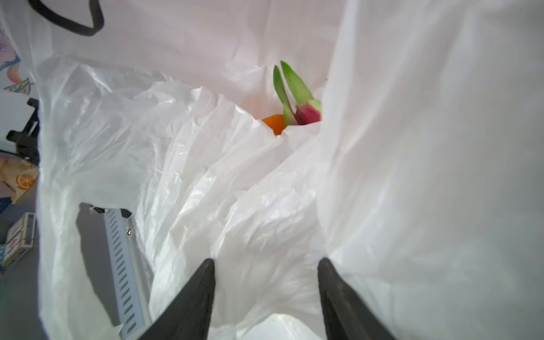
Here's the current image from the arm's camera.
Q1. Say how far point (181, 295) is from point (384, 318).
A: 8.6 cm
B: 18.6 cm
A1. A

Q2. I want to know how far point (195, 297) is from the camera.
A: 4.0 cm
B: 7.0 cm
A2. B

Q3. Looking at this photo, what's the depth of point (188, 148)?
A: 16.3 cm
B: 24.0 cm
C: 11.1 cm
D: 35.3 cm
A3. C

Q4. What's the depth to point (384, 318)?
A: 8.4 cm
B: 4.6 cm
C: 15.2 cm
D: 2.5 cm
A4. A

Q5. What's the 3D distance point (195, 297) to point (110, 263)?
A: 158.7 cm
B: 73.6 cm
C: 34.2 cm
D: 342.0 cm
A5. C

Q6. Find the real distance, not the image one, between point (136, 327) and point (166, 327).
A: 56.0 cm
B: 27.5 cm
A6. B

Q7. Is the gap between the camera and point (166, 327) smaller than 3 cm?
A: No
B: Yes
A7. A

